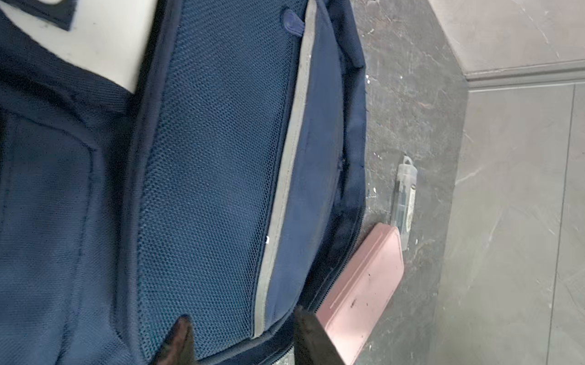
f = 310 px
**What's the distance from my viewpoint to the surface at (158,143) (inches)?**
5.3 inches.

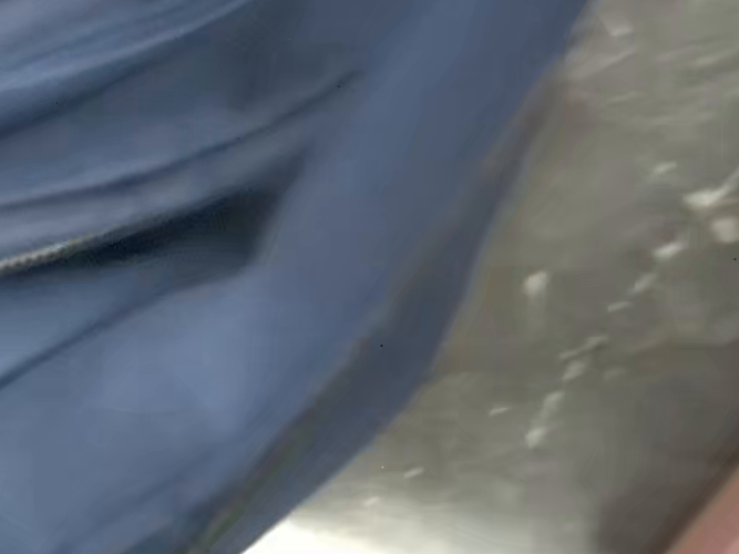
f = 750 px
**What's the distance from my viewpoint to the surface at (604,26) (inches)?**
6.2 inches.

